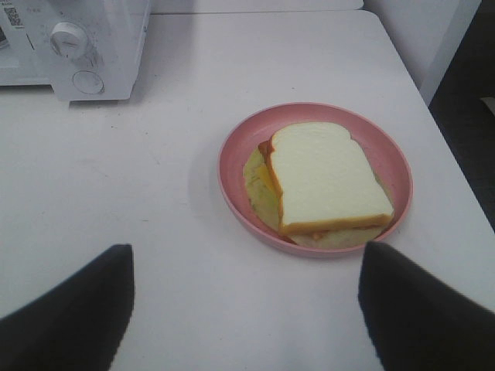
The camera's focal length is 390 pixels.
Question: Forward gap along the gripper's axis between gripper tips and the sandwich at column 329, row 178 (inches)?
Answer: 10.0

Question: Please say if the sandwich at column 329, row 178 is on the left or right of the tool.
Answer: right

